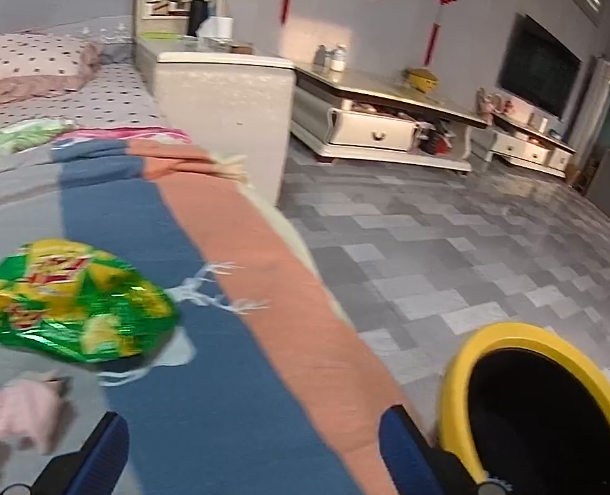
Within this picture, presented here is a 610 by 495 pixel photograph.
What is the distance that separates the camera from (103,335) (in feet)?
0.875

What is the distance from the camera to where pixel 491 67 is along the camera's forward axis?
3.070m

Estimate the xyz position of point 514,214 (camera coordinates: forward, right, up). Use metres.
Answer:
(2.373, 1.409, 0.270)

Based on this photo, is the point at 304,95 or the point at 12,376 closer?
the point at 12,376

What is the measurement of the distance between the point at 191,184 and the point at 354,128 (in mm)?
1675

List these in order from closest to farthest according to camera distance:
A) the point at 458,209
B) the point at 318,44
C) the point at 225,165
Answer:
the point at 225,165 → the point at 458,209 → the point at 318,44

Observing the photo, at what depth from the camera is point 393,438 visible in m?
0.102

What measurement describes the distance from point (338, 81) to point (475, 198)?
3.681 feet

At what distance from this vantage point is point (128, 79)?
122.3 cm

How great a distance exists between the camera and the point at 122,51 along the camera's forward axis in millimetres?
1502

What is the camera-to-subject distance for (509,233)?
6.771 ft

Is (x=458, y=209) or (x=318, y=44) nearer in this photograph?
(x=458, y=209)

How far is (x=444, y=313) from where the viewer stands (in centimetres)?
127.4

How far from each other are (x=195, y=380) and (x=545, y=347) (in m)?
0.371

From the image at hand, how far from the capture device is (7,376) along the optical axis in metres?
0.237

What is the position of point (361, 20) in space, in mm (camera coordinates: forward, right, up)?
(2348, 428, 1572)

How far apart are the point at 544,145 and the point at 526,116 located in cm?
35.5
